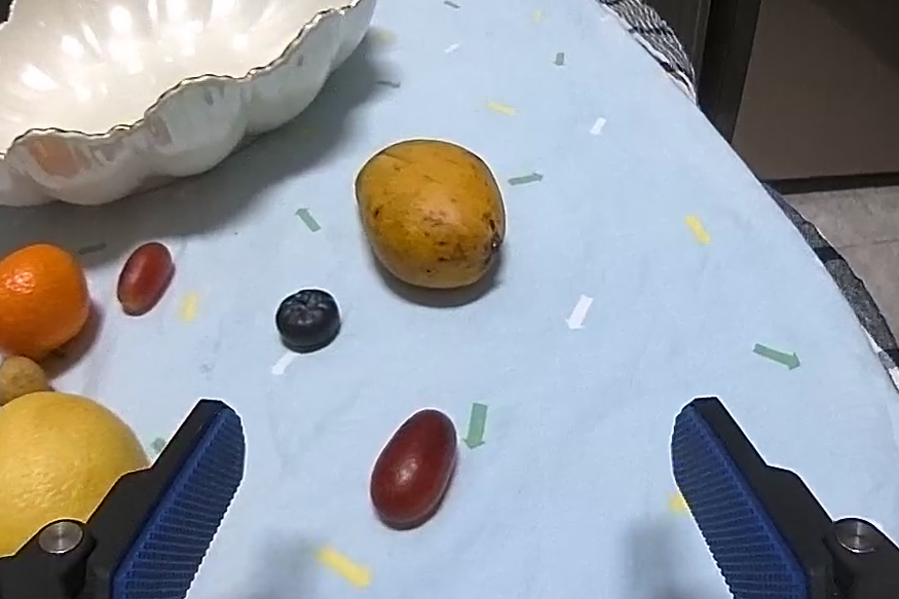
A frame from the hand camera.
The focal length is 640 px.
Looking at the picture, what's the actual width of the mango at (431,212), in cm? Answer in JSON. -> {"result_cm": 4.9}
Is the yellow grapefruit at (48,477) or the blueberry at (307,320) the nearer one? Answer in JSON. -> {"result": "yellow grapefruit"}
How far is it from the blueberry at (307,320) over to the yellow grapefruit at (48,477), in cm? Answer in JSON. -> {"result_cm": 9.9}
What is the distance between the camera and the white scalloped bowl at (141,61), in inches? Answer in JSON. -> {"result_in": 14.9}
